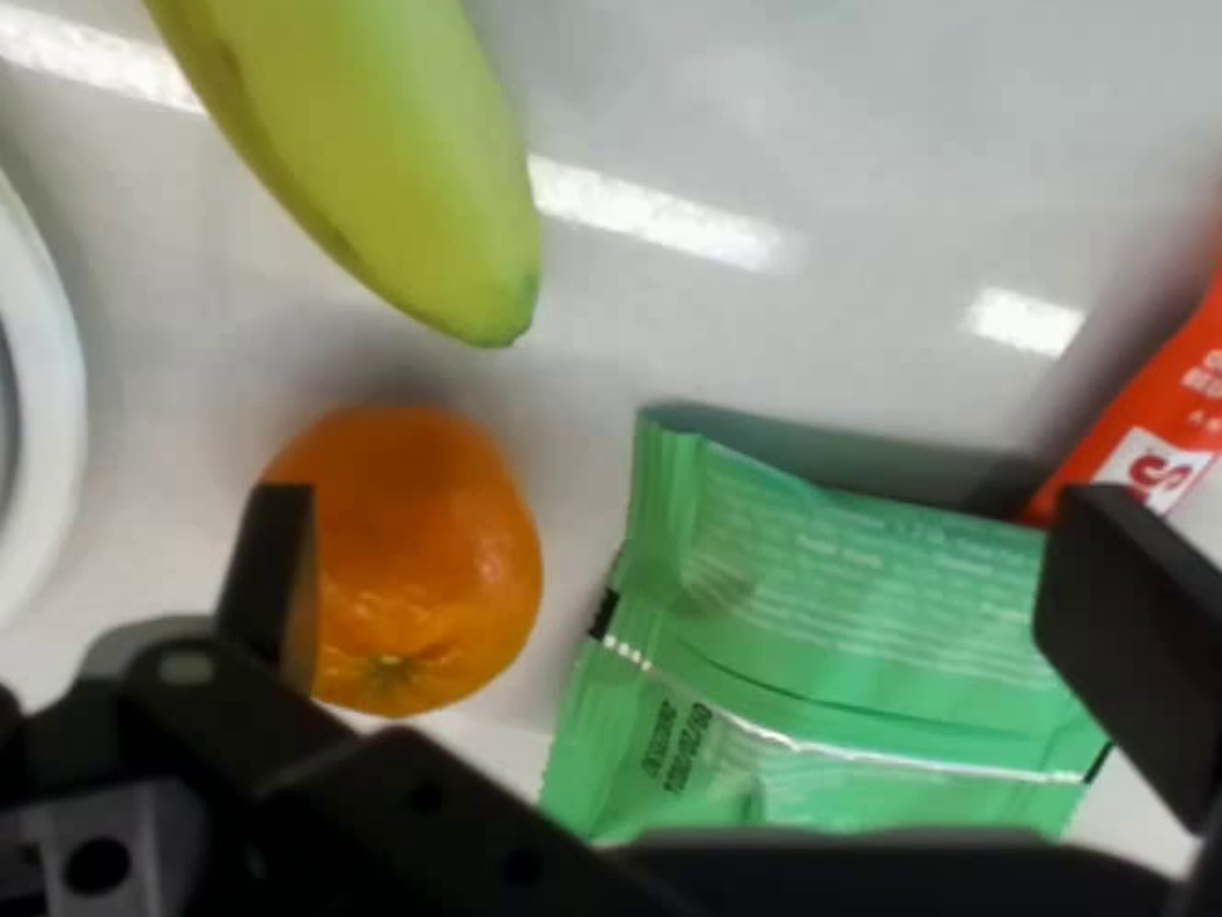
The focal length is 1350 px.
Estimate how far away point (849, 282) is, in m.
0.220
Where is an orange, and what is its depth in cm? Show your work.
Position in the image: (431, 566)
Endpoints: (375, 405), (446, 706)
Apparent span = √((446 − 375)² + (706 − 405)²) = 309 px
Real span ≈ 4.9 cm
Distance = focal length × real span / apparent span = 1350 × 4.9 / 309 = 21.4 cm
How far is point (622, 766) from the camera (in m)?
0.254
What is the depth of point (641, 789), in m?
0.250
